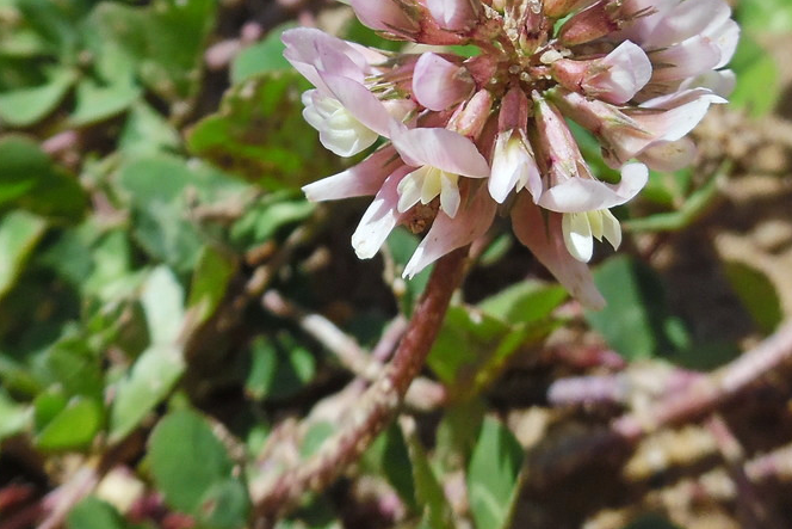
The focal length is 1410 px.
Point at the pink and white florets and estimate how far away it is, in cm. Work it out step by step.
Location: (505, 62)
Endpoints: (296, 66), (729, 59)
Size in the image = sqrt((729 - 296)^2 + (66 - 59)^2) = 433 px
Real size: about 2.1 cm
Depth = focal length * real size / size in the image = 1410 * 2.1 / 433 = 6.8 cm
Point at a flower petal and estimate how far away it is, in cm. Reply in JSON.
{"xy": [595, 192], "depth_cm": 6.2}
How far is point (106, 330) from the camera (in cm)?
9.0
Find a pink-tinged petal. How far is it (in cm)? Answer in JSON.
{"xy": [639, 120], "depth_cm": 6.7}
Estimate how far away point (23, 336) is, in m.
0.097
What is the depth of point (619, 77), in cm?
6.4
